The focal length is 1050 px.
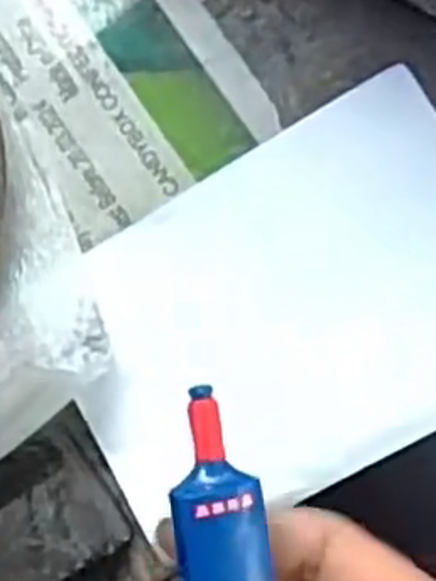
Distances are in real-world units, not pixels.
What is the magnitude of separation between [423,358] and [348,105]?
76 mm

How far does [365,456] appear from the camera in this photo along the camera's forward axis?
303 mm

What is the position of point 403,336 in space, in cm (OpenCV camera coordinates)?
(5.3, 1.3, 30.4)

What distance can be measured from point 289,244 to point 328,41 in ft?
0.20

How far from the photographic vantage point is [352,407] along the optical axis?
30.5 centimetres

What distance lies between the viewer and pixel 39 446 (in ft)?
0.98

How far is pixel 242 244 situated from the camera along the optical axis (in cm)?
31.2

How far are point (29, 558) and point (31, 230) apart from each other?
9.7 centimetres

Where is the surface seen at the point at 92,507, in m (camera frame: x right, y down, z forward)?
(-0.036, 0.063, 0.298)

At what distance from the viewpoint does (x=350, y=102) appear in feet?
1.00

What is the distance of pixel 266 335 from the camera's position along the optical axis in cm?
31.0

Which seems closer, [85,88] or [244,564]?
[244,564]

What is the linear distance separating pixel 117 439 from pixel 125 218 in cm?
6.6

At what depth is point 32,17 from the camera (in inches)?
12.57

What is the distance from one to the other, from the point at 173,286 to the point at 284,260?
3.4cm

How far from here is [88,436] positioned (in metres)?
0.31

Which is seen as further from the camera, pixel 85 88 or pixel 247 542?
pixel 85 88

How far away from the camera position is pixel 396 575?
254 mm

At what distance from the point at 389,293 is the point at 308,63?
2.80 inches

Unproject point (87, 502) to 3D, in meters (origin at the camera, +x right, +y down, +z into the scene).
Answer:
(-0.038, 0.061, 0.298)
